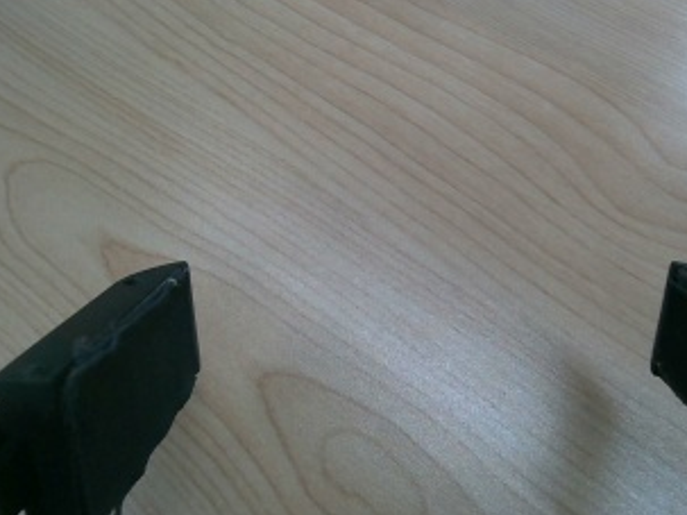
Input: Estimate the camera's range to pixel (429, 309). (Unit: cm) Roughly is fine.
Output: 12 centimeters
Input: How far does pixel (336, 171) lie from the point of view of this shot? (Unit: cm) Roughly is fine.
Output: 14 centimeters
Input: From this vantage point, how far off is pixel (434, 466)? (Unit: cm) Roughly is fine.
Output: 10 centimeters
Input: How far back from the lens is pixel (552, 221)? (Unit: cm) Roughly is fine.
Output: 13 centimeters
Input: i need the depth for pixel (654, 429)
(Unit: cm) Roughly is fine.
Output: 10 centimeters
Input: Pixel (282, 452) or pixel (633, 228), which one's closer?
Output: pixel (282, 452)
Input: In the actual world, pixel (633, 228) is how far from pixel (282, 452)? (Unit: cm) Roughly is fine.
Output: 11 centimeters
